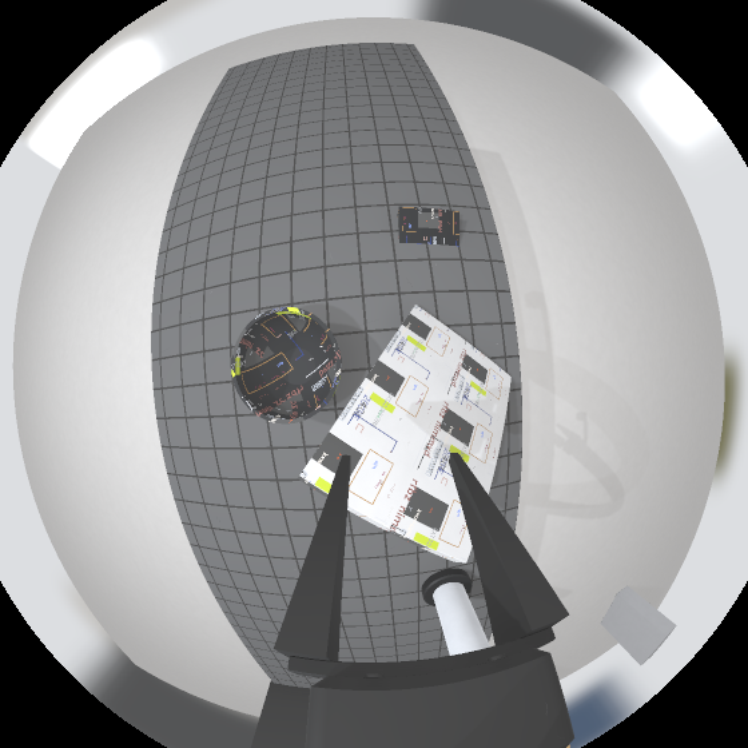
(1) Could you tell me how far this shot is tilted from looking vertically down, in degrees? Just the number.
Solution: 1
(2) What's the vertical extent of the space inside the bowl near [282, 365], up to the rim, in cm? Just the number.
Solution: 6.3
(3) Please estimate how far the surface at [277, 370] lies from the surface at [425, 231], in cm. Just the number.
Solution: 29.0
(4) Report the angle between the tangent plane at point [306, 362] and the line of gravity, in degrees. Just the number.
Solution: 89
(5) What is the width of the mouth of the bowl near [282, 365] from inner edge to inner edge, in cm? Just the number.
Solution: 12.3
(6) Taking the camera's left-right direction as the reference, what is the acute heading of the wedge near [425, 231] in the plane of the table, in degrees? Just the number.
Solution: 1
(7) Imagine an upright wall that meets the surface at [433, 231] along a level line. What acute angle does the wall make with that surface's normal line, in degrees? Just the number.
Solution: 23
